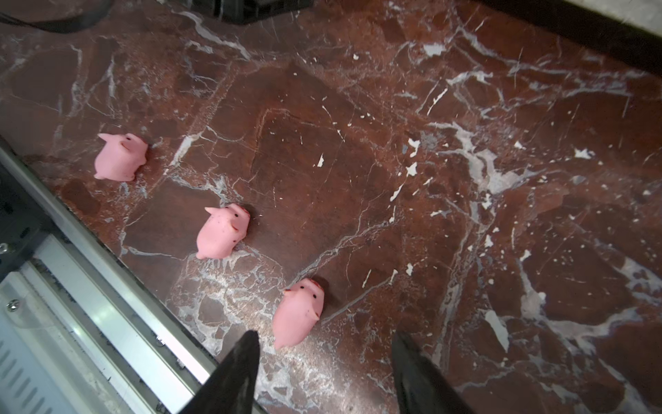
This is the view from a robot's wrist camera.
If the column index for the pink pig located at x=224, y=229 were accidentally copied from the pale-pink plastic pig figurine located at x=120, y=157, would it be too small or too large, with columns numbered left to right?
1. too small
2. too large
Answer: 1
If the gripper were directly over the pale-pink plastic pig figurine located at x=120, y=157 but should be over the pink pig located at x=224, y=229, which way should it shift to correct the error, left or right?
1. right
2. left
Answer: 1
